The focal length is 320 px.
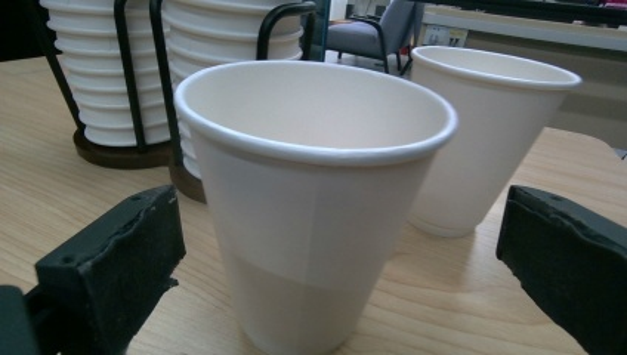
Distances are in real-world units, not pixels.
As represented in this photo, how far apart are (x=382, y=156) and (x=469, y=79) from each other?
0.11 meters

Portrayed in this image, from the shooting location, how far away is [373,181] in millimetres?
82

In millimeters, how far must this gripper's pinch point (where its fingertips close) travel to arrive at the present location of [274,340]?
67

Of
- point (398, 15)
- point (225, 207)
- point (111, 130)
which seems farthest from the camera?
point (398, 15)

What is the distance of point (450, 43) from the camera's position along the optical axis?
1402mm

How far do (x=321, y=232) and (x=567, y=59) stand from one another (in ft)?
5.35

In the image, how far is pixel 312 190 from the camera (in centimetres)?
8.0

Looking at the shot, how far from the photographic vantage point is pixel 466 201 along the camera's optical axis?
0.20m

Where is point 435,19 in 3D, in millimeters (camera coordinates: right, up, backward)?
(533, 682, -1386)

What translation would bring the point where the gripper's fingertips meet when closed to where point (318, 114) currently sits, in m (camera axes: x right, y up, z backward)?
(-0.006, 0.036, -0.038)

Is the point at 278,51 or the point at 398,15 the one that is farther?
the point at 398,15

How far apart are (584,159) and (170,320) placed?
1.423 ft

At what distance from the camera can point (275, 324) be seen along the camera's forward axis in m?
0.12

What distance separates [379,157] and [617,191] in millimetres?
349

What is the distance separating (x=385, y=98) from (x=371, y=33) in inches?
131.49

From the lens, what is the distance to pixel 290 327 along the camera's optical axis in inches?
4.71

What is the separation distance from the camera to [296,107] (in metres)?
0.15

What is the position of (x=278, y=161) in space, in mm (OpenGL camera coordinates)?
(-8, 4, -77)

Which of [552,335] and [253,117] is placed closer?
[253,117]

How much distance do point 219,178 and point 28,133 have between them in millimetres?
310

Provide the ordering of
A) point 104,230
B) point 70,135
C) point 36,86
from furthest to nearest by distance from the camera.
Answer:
point 36,86
point 70,135
point 104,230

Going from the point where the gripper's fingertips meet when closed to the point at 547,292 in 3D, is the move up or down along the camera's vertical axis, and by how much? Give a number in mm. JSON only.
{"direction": "down", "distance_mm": 20}

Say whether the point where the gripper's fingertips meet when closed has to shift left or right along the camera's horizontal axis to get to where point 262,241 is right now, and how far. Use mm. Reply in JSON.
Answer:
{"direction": "left", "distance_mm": 24}

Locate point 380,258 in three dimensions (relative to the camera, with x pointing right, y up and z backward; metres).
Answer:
(0.023, -0.028, -0.109)

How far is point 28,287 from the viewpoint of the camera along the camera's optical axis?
15.6 centimetres

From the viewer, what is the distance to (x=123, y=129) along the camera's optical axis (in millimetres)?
246
